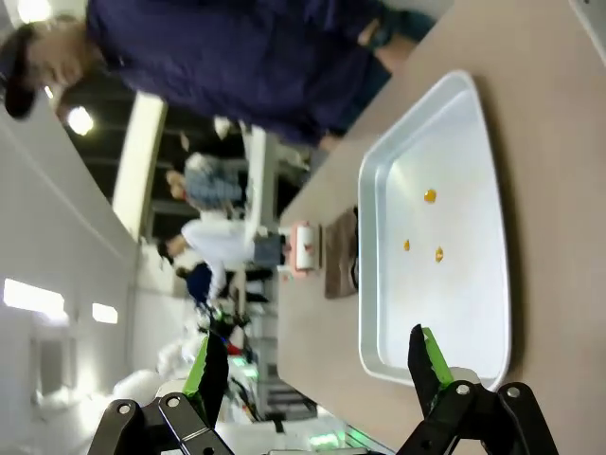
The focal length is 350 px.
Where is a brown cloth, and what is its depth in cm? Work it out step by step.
Location: (339, 234)
Opposite edges: (340, 214), (340, 297)
Size in the image = 297 - 214 = 83 px
Real size: about 16.6 cm
Distance = focal length * real size / size in the image = 350 * 16.6 / 83 = 70.0 cm
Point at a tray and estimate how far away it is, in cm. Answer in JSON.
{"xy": [436, 151], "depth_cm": 41.7}
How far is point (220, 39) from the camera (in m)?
0.569
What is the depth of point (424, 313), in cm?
41.4
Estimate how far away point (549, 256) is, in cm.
24.3
